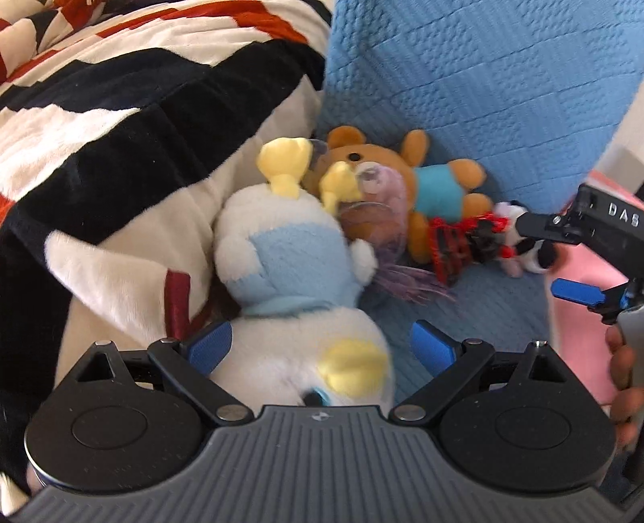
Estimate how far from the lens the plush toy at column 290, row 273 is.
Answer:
0.193 meters
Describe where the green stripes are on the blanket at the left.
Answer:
The blanket has no green stripes; its stripes are black, white and orange-red.
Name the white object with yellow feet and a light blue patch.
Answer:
A plush toy
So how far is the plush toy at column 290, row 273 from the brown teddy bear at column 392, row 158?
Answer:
0.171 meters
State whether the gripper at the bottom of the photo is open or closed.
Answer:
The gripper is open, with its two jaws spread apart.
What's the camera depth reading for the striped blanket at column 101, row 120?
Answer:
0.167 meters
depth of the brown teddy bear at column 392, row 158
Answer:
0.287 meters
